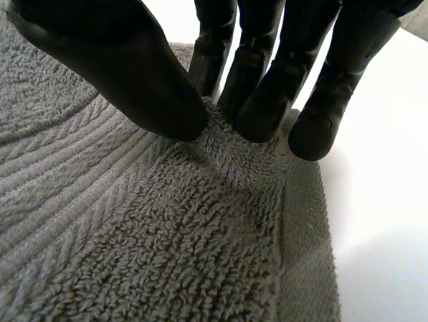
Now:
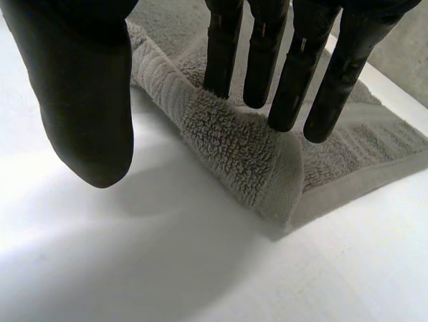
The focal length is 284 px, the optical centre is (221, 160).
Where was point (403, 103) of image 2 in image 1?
out of view
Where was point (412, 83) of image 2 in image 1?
out of view
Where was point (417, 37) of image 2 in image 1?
out of view
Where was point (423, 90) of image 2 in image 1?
out of view
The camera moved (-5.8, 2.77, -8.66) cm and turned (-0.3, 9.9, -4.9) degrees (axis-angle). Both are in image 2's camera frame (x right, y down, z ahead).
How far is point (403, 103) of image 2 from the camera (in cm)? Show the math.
Same point in image 1: out of view, so can't triangulate
Estimated depth ≈ 51.9 cm
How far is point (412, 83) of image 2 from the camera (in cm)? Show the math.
Same point in image 1: out of view, so can't triangulate
Estimated depth ≈ 56.5 cm
